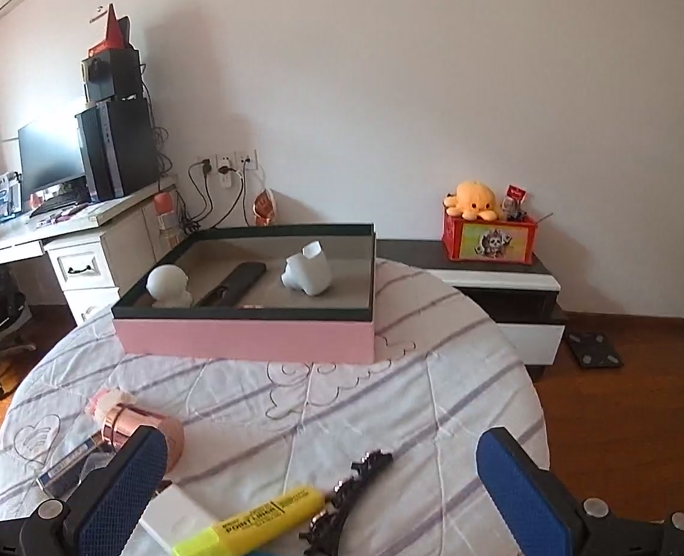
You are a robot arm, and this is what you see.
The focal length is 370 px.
3D distance between the yellow marker at (249, 526) and the flat white box at (174, 517): 5.2 centimeters
3D distance between the round table at (447, 394) and the black toothed hair clip at (348, 500): 13.4 centimeters
3D distance between pixel (457, 272) and pixel (531, 284): 26.1 centimeters
3D distance between pixel (216, 116) and pixel (618, 384): 198.5 centimeters
3D distance between pixel (205, 517) and pixel (482, 42): 154.5 centimeters
the round table at (447, 394) observed depth: 29.6 centimeters
range to the flat white box at (174, 517): 17.7 centimeters
the black toothed hair clip at (348, 500) depth estimate: 20.2 centimeters
